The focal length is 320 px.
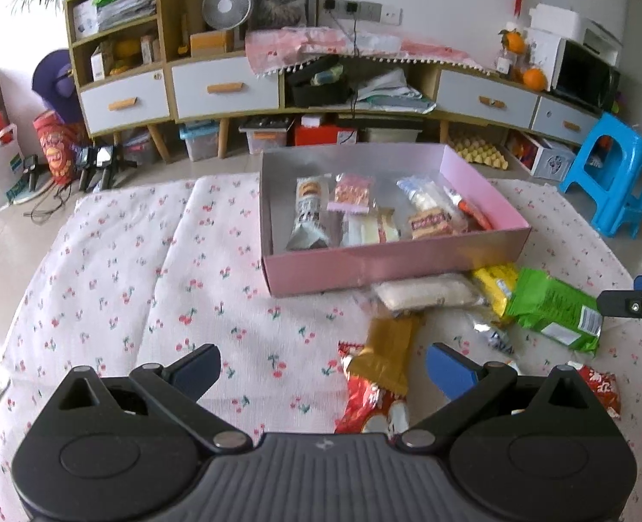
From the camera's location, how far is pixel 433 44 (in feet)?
3.051

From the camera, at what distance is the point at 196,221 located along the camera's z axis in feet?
1.116

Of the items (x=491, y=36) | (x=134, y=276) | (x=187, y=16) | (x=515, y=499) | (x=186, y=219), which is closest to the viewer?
(x=515, y=499)

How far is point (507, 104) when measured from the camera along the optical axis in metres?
0.988

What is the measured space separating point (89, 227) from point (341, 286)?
0.331 m

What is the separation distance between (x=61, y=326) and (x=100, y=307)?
1.97 inches

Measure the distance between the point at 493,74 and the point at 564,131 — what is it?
1.635 feet

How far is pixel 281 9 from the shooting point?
0.929 meters

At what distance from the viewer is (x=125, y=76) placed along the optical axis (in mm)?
814

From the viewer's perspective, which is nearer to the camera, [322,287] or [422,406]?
[422,406]

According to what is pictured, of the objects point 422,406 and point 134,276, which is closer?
point 422,406

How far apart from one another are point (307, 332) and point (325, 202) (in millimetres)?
134

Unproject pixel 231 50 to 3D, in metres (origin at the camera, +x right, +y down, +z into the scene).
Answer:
(-0.299, -0.712, 0.874)

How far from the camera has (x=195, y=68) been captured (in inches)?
33.41

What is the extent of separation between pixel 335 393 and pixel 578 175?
1452 mm

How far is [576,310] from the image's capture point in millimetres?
214

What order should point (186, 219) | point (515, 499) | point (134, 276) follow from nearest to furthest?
point (515, 499)
point (134, 276)
point (186, 219)

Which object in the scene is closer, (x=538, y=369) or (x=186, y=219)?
(x=538, y=369)

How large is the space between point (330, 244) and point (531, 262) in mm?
242

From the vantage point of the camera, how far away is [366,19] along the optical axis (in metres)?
0.992

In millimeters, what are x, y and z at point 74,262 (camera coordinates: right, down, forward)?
(-287, -1, 289)

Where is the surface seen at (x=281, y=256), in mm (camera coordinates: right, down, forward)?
(-29, -3, 233)

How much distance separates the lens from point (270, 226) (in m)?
0.318
